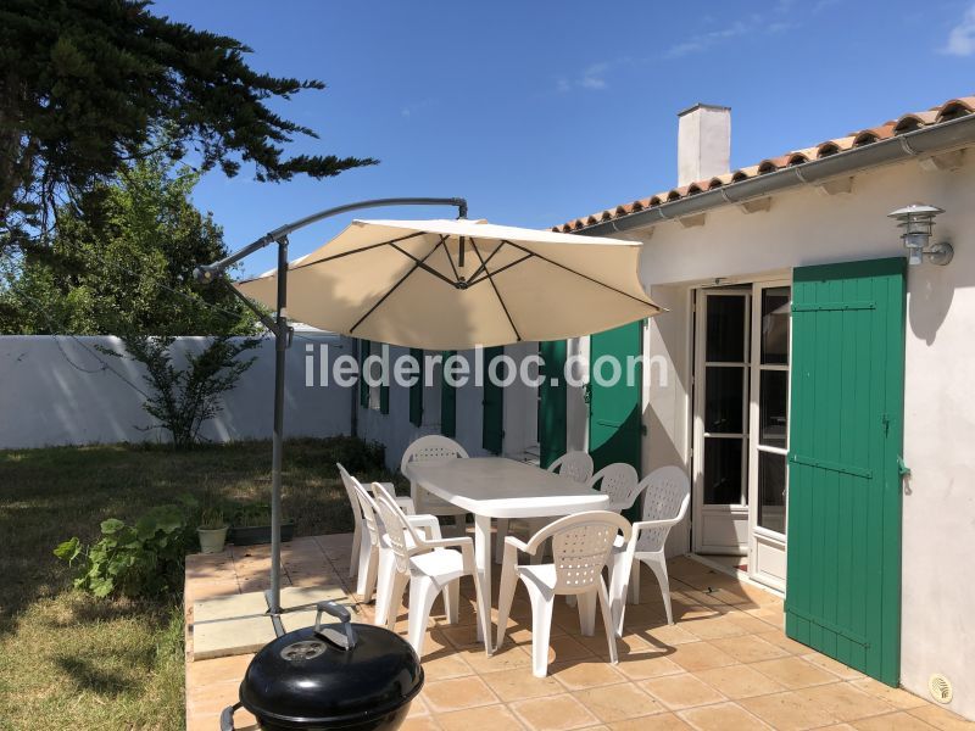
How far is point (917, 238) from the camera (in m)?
3.418
